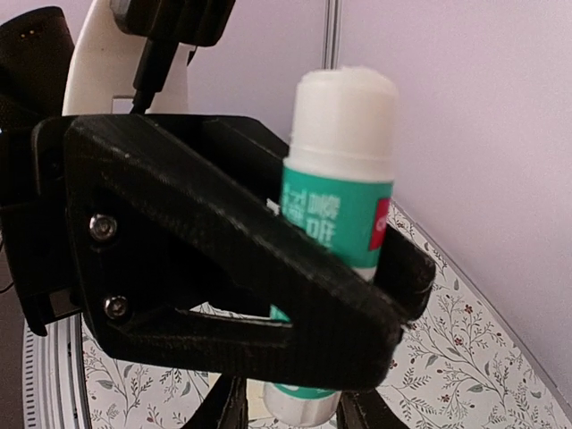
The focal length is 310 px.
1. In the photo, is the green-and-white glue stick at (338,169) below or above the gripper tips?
The green-and-white glue stick at (338,169) appears above the gripper tips in the photo.
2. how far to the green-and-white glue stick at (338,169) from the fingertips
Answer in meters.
Distance is 0.078 m.
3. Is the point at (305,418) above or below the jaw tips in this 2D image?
The point at (305,418) appears below the jaw tips in the 2D image.
